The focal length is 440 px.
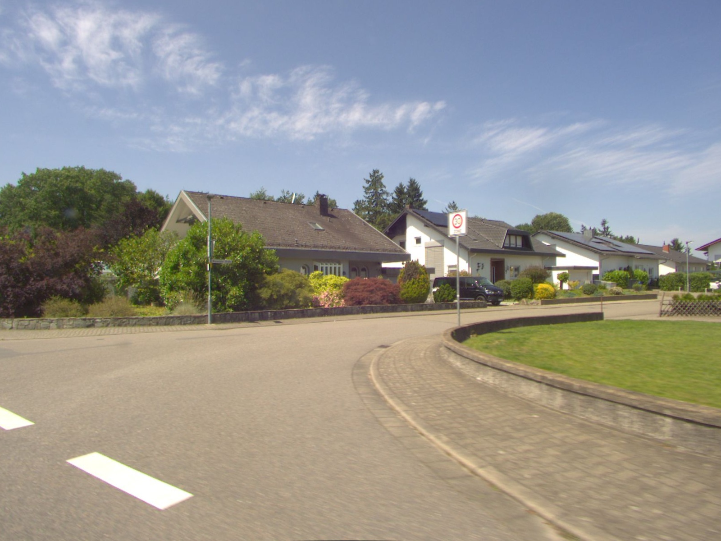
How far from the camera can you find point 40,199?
77.5 metres

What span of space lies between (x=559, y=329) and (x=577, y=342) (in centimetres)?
330

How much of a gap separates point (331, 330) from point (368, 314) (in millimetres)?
7212

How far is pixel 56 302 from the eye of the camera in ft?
61.4

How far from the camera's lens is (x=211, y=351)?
10039 mm

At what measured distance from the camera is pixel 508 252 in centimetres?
4016

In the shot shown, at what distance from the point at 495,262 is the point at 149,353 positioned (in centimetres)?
3677

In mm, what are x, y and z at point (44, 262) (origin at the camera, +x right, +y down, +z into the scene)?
(-14536, -363, 19847)

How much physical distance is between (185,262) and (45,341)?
883 centimetres

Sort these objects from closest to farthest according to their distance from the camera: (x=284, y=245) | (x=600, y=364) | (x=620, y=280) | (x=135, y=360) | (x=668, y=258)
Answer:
1. (x=600, y=364)
2. (x=135, y=360)
3. (x=284, y=245)
4. (x=620, y=280)
5. (x=668, y=258)

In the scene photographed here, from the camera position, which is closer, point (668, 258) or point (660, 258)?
point (660, 258)

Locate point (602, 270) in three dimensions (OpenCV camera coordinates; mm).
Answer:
(26955, -9, 50420)

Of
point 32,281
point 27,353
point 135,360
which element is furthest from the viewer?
point 32,281

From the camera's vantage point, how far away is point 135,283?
81.6ft

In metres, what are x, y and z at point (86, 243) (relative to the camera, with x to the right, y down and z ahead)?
(-12.71, -1.21, 20.06)

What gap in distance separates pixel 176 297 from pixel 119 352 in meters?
11.0

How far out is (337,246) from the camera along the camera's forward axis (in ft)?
93.0

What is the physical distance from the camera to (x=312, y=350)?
10.4 metres

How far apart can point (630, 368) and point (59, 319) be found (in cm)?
1861

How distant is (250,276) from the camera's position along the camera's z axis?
813 inches

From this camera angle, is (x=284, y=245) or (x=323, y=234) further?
(x=323, y=234)

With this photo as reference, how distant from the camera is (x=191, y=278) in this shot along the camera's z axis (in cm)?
1961

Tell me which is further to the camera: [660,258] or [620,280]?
[660,258]
